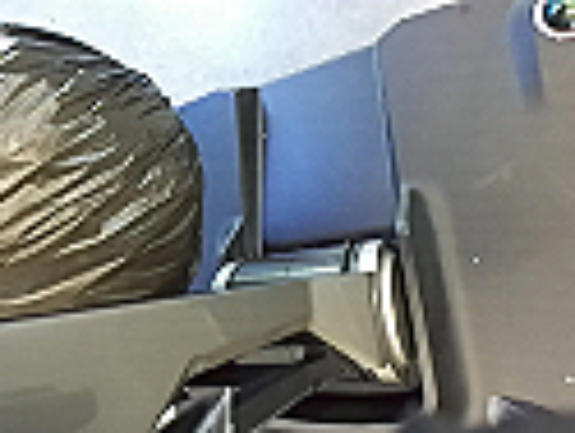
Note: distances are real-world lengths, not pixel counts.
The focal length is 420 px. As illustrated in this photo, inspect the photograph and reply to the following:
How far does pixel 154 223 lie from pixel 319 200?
25.9 cm

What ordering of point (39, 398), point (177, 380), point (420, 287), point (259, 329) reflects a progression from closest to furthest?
point (39, 398), point (177, 380), point (259, 329), point (420, 287)

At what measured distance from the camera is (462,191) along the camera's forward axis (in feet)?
1.26

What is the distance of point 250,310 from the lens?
23.6 centimetres

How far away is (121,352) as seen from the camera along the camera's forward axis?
0.557 ft

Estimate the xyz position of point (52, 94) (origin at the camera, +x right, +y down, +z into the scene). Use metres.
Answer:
(-0.138, -0.072, 0.250)

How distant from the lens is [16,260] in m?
0.23

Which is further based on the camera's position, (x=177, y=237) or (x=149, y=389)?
(x=177, y=237)

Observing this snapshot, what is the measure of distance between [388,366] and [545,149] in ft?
0.79

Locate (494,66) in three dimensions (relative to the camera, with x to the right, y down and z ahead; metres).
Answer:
(0.198, -0.143, 0.390)

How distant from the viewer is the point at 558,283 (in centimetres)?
35.5

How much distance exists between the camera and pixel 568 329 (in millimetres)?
346

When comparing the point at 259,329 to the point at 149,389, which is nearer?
the point at 149,389

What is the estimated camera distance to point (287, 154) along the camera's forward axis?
531 millimetres

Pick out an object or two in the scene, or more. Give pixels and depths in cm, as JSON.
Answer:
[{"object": "trash bag", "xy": [57, 186], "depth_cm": 24.2}]

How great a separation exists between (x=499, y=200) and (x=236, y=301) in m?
0.28

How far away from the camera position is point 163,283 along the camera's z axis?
283mm

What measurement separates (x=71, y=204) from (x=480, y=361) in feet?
1.12
